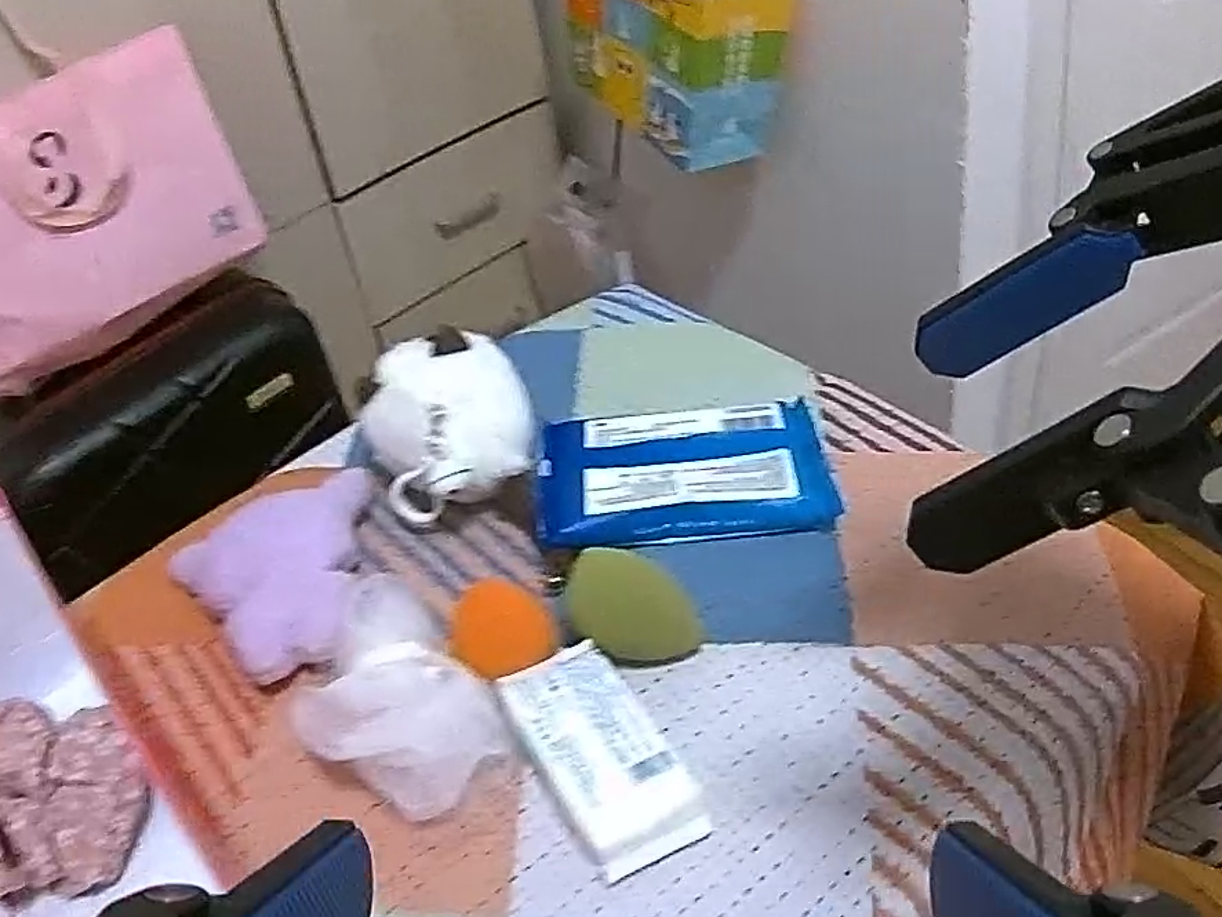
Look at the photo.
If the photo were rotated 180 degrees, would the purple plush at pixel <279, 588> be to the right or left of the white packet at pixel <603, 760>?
right

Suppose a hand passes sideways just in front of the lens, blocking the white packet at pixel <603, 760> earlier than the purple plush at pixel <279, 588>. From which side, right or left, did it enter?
right

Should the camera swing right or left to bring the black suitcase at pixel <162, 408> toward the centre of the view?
left

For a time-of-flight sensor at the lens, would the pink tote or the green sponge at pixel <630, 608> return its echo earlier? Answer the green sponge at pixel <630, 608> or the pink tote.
the green sponge

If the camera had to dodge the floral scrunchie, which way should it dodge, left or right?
right

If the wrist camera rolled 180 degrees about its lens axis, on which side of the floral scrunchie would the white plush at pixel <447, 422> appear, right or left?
left

